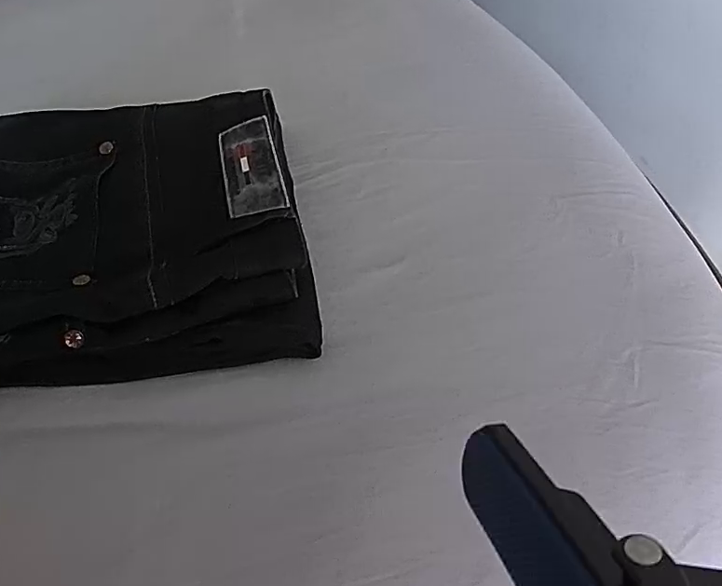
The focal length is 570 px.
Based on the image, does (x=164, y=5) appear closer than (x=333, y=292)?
No

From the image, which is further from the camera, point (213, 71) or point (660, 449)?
point (213, 71)

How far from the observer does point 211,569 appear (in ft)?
0.80

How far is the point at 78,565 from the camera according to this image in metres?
0.23

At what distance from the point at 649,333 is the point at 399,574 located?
0.23 metres

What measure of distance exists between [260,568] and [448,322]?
0.19m

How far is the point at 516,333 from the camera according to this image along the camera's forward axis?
360 millimetres

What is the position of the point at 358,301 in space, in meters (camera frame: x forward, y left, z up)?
(0.368, 0.002, -0.005)

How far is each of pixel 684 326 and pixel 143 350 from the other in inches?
14.21

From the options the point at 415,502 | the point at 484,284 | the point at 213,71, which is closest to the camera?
the point at 415,502

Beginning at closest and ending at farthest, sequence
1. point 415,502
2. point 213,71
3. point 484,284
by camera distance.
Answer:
1. point 415,502
2. point 484,284
3. point 213,71

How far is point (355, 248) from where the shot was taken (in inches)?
15.73

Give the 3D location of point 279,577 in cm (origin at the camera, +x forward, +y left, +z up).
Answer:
(24.6, 3.2, -13.3)

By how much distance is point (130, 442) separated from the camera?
28.3 centimetres

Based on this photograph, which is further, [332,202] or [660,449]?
[332,202]

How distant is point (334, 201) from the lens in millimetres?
432

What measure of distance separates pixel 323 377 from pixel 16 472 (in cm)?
18.1

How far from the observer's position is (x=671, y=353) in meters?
0.35

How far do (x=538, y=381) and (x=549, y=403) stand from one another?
1.7 centimetres

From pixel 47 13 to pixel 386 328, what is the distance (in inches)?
31.70

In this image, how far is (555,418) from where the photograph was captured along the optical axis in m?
0.32

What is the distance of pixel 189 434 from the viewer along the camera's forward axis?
0.29 metres

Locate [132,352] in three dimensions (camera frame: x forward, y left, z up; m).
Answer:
(0.304, 0.126, -0.035)
